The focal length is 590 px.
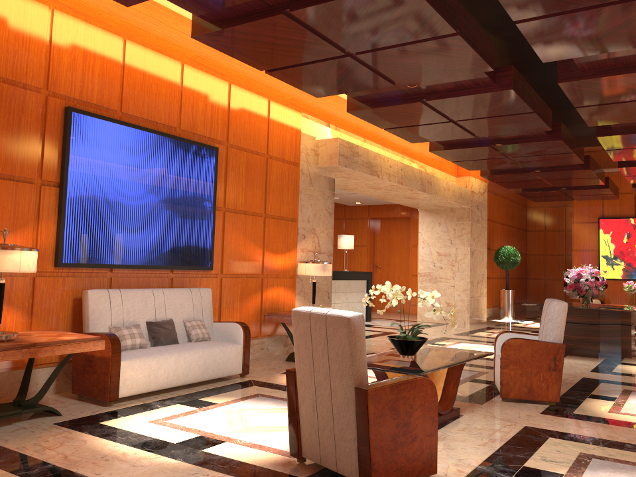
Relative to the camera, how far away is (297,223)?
27.6 ft

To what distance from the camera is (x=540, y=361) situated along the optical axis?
217 inches

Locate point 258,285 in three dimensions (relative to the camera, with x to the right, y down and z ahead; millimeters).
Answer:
(-778, 611, 7663)

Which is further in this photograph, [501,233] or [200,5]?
[501,233]

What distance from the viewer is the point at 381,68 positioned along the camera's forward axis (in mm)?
6058

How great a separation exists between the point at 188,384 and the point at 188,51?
3661 mm

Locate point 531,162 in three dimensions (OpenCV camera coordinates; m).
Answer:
(3.96, -1.42, 10.90)

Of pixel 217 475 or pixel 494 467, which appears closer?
pixel 217 475

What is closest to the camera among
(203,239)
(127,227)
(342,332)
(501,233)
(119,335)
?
(342,332)

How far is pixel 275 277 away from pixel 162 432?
3.94 metres

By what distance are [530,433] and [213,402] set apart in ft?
8.54

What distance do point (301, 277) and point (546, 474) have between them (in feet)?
17.4

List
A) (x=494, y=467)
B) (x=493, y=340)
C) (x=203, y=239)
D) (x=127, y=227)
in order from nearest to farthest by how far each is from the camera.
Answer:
1. (x=494, y=467)
2. (x=127, y=227)
3. (x=203, y=239)
4. (x=493, y=340)

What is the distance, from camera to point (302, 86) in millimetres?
6741

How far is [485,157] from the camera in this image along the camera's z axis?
10596 mm

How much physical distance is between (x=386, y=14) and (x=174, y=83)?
2706mm

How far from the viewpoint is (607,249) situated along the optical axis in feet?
54.2

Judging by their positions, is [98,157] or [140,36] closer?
[98,157]

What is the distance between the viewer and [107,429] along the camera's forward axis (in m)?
4.23

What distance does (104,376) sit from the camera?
16.0 ft

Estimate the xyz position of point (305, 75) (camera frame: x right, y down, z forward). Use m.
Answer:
(-0.14, -1.78, 6.34)

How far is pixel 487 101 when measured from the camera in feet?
23.3

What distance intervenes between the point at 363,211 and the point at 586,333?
8821 mm
